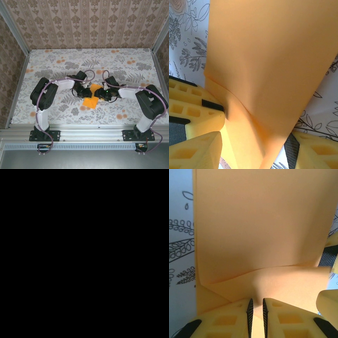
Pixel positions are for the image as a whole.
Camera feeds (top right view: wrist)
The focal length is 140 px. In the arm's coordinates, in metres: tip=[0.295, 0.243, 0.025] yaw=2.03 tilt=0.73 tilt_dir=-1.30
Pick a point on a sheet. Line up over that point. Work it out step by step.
Sheet: pixel (279, 53)
Going straight down, the gripper lands at: (263, 130)
Error right in the picture ~ 0.010 m
Error up in the picture ~ 0.055 m
Picture right, in the arm's axes = (cos(yaw), sin(yaw)) = (cos(2.03), sin(2.03)) = (-0.443, 0.896)
Picture up, in the arm's axes = (-sin(yaw), cos(yaw)) = (-0.896, -0.443)
Move = error right * picture right + error up * picture up = 0.010 * (-0.443, 0.896) + 0.055 * (-0.896, -0.443) = (-0.054, -0.015) m
Goal = tip + move = (0.295, 0.243) + (-0.054, -0.015) = (0.241, 0.228) m
Distance to move = sqrt((-0.054)**2 + (-0.015)**2) = 0.056 m
Lined up already (within 0.02 m)? 0.056 >= 0.02, so no
